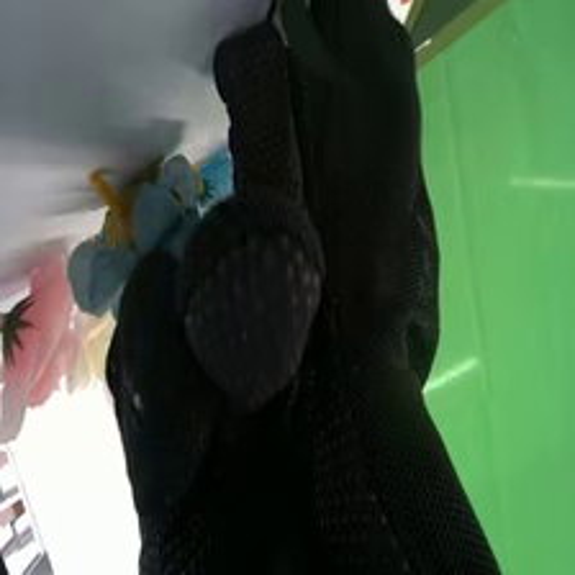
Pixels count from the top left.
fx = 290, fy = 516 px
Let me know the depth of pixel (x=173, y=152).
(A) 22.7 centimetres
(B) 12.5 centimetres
(B) 12.5 centimetres
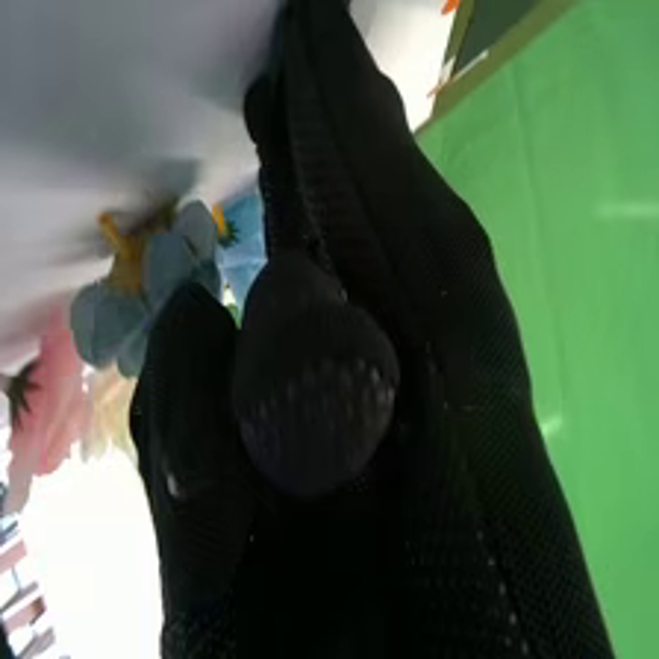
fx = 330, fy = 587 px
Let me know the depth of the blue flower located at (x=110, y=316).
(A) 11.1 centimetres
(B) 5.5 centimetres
(A) 11.1 centimetres
